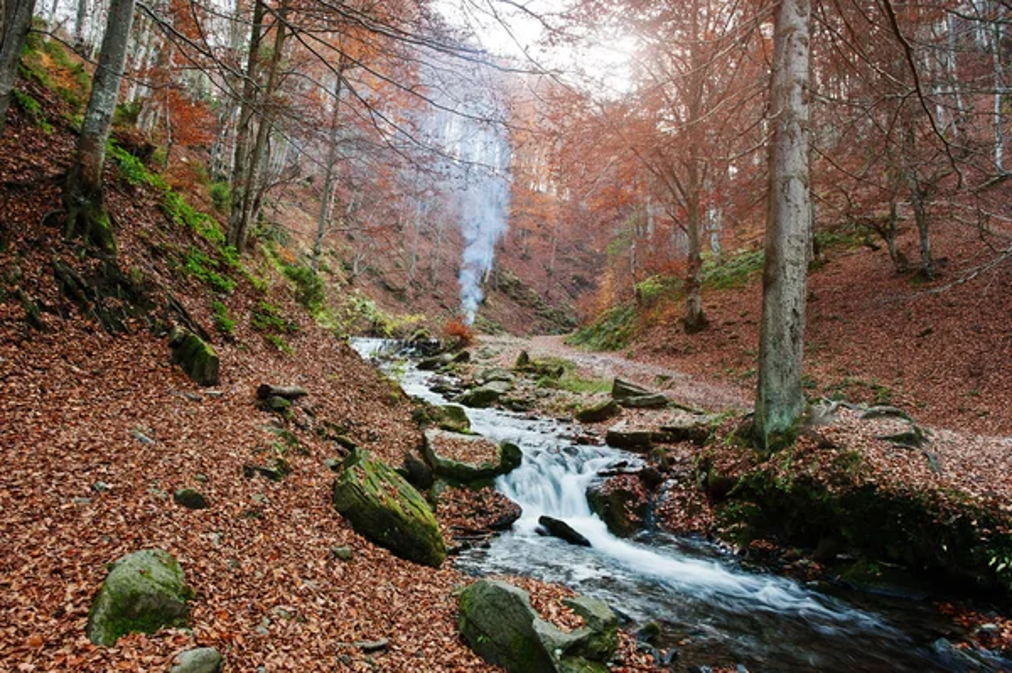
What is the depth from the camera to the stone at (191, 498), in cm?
460.2
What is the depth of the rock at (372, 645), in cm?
394.3
